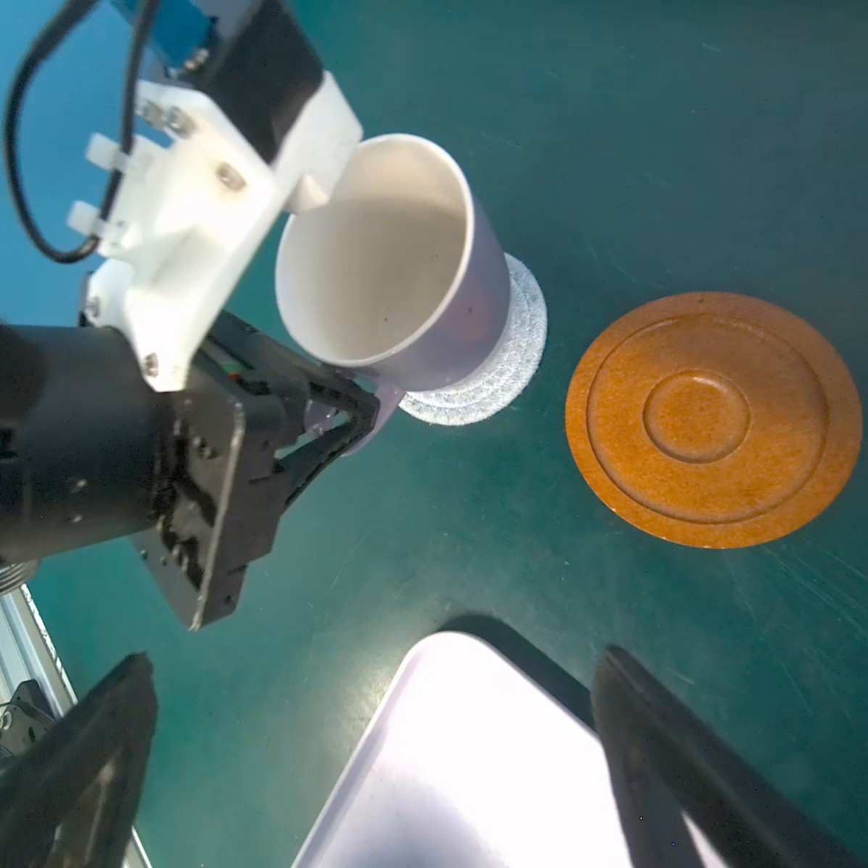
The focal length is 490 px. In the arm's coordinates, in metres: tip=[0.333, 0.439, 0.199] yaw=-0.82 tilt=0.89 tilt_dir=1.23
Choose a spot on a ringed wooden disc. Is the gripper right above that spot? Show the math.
Ringed wooden disc: pixel (714, 402)
Going straight down, the gripper lands at: (535, 601)
Offset right in the image ~ 0.090 m
Offset up in the image ~ 0.083 m
Image right, in the arm's axes = (cos(yaw), sin(yaw)) = (cos(-0.82), sin(-0.82)) = (0.682, -0.731)
Image up, in the arm's axes = (-sin(yaw), cos(yaw)) = (0.731, 0.682)
Move = offset right * image right + offset up * image up = 0.090 * (0.682, -0.731) + 0.083 * (0.731, 0.682) = (0.122, -0.009) m
New position = tip + move = (0.333, 0.439) + (0.122, -0.009) = (0.455, 0.430) m
Distance to move = sqrt(0.122**2 + (-0.009)**2) = 0.122 m
Lined up (within 0.02 m)? 0.122 >= 0.02, so no
